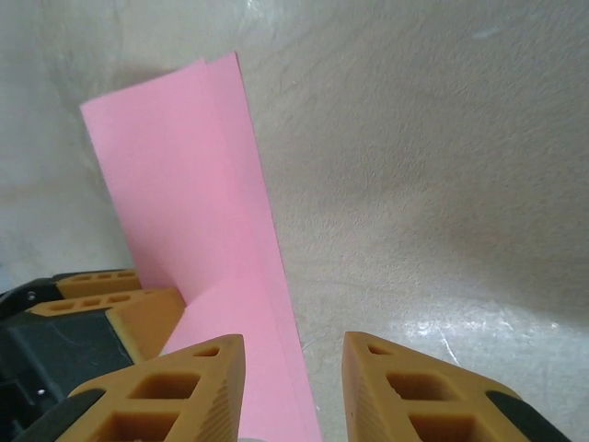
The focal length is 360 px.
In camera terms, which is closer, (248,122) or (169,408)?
(169,408)

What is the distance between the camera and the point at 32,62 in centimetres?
25.7

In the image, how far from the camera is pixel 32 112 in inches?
11.31

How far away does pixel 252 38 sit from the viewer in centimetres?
12.7

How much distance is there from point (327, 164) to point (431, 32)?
49 millimetres

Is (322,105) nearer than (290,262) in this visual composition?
Yes

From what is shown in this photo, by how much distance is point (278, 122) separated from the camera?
0.431ft

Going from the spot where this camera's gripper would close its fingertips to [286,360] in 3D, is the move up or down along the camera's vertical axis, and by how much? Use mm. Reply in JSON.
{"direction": "down", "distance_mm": 33}

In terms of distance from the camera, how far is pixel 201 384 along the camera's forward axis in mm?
67

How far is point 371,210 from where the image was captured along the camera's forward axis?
11.8 centimetres

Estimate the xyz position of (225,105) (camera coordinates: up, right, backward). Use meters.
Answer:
(0.046, -0.027, -0.146)

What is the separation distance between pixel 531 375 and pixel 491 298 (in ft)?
0.08

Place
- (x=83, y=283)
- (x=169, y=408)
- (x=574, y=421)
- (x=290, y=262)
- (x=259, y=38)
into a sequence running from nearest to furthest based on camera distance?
1. (x=169, y=408)
2. (x=574, y=421)
3. (x=259, y=38)
4. (x=290, y=262)
5. (x=83, y=283)

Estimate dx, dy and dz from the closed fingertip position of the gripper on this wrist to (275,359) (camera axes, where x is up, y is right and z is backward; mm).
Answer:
(-35, -9, -83)

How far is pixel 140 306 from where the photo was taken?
16.6 centimetres

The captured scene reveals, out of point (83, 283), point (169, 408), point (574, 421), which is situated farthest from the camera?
point (83, 283)

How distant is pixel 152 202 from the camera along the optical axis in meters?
0.20

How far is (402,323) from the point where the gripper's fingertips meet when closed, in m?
0.05

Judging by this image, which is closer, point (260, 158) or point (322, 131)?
point (322, 131)

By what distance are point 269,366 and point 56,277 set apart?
0.14 metres

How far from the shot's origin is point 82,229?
29.6cm

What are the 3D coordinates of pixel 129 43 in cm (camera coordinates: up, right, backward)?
(8.5, -8.0, -17.5)

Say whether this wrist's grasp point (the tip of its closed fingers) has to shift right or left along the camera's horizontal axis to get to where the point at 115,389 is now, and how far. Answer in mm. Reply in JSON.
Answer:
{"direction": "left", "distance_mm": 33}

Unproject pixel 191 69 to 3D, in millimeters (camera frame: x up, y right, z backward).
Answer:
(63, -42, -152)

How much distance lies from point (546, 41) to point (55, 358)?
0.20m

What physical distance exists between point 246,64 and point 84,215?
21.8 cm

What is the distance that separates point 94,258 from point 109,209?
72 mm
